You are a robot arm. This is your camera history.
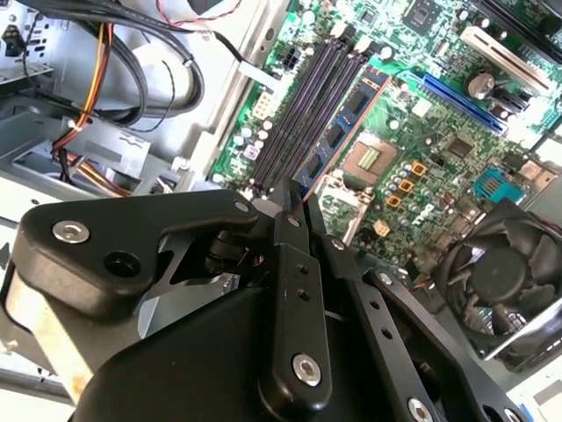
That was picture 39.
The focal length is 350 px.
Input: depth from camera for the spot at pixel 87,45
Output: 27 centimeters
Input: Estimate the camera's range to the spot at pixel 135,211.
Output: 8 centimeters
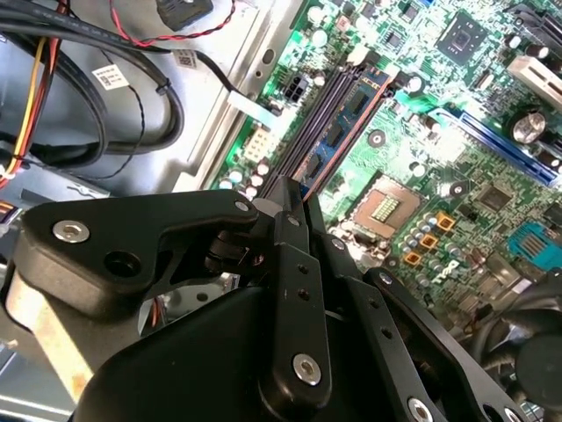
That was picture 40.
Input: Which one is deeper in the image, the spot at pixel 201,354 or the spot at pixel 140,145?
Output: the spot at pixel 140,145
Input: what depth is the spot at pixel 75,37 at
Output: 17 centimeters
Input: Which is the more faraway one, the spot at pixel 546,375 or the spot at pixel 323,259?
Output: the spot at pixel 546,375
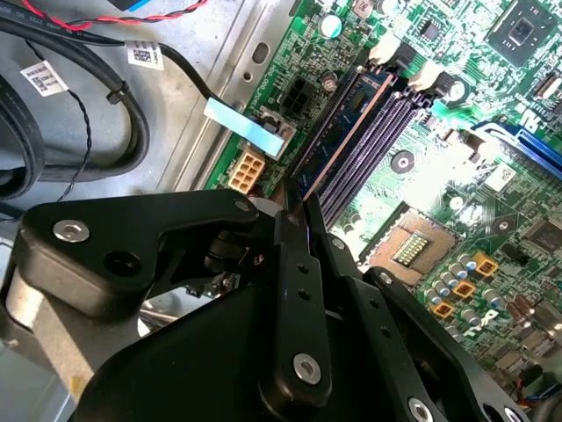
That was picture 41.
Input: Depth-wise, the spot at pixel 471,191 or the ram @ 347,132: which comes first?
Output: the ram @ 347,132
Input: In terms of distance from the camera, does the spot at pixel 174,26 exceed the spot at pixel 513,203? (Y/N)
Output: N
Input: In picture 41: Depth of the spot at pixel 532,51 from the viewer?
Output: 15 centimeters
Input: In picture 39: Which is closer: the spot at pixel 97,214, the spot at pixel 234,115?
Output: the spot at pixel 97,214
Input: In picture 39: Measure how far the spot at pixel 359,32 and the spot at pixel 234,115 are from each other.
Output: 12 centimeters
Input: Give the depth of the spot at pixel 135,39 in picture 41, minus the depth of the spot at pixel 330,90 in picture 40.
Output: -6 centimeters
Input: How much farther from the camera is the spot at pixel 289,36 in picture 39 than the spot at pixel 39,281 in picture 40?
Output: 20 centimeters
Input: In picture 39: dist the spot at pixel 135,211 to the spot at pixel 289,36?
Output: 22 centimeters
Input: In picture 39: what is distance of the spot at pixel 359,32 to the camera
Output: 26 centimeters
